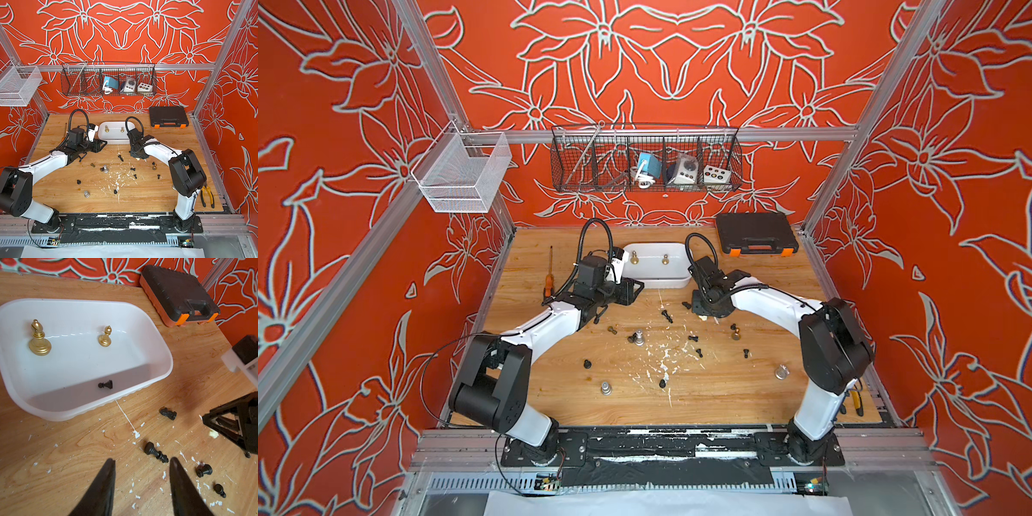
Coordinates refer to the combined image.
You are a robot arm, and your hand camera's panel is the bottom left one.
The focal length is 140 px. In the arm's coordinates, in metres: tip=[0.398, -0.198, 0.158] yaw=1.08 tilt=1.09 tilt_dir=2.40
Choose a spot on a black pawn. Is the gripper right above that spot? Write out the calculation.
Black pawn: pixel (106, 385)
Going straight down, the gripper lands at: (99, 472)
Offset right in the image ≈ -0.009 m (measured parallel to the ground, though from here the point appears right of the landing spot)
Offset up in the image ≈ 0.123 m
Image right, in the arm's axes = (cos(yaw), sin(yaw)) = (cos(1.08), sin(1.08)) = (0.471, 0.882)
Image up, in the arm's axes = (-sin(yaw), cos(yaw)) = (-0.882, 0.471)
Move = offset right · image right + offset up · image up = -0.009 · (0.471, 0.882) + 0.123 · (-0.882, 0.471) = (-0.113, 0.050) m
Goal = tip + move = (0.398, -0.198) + (-0.113, 0.050) = (0.285, -0.148) m
Length of the move = √((-0.113)² + 0.050²) = 0.124 m
Lined up (within 0.02 m)? 0.124 ≥ 0.02, so no
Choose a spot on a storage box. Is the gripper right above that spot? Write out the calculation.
Storage box: pixel (165, 356)
Going straight down, the gripper lands at: (99, 472)
Offset right in the image ≈ 0.087 m
Offset up in the image ≈ 0.183 m
Image right, in the arm's axes = (cos(yaw), sin(yaw)) = (cos(1.08), sin(1.08)) = (0.471, 0.882)
Image up, in the arm's axes = (-sin(yaw), cos(yaw)) = (-0.882, 0.471)
Move = offset right · image right + offset up · image up = 0.087 · (0.471, 0.882) + 0.183 · (-0.882, 0.471) = (-0.120, 0.163) m
Goal = tip + move = (0.398, -0.198) + (-0.120, 0.163) = (0.278, -0.035) m
Length of the move = √((-0.120)² + 0.163²) = 0.202 m
Lined up (within 0.02 m)? 0.202 ≥ 0.02, so no
